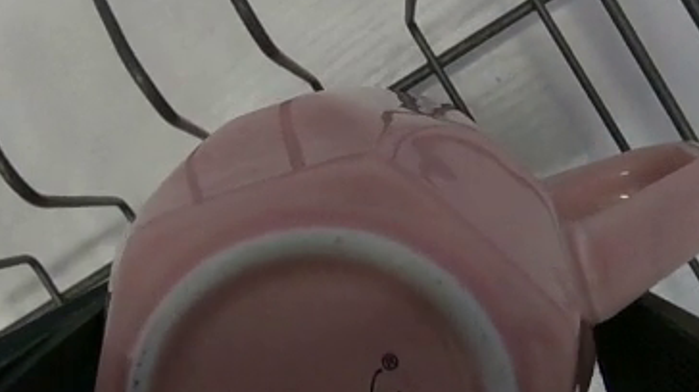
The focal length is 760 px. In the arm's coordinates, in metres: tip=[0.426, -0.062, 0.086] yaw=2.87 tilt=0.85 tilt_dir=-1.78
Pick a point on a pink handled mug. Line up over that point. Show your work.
Pink handled mug: pixel (360, 302)
Going straight down, the gripper lands at: (365, 279)
Offset right in the image ≈ 0.004 m
Offset up in the image ≈ 0.006 m, ignoring height (the point only appears below the landing spot because of the viewpoint)
Image right, in the arm's axes = (cos(yaw), sin(yaw)) = (cos(2.87), sin(2.87)) = (-0.963, 0.268)
Image up, in the arm's axes = (-sin(yaw), cos(yaw)) = (-0.268, -0.963)
Move = offset right · image right + offset up · image up = 0.004 · (-0.963, 0.268) + 0.006 · (-0.268, -0.963) = (-0.005, -0.005) m
Goal = tip + move = (0.426, -0.062) + (-0.005, -0.005) = (0.421, -0.067) m
Length of the move = √((-0.005)² + (-0.005)²) = 0.007 m
Lined up before the move (within 0.02 m)? 0.007 < 0.02, so yes
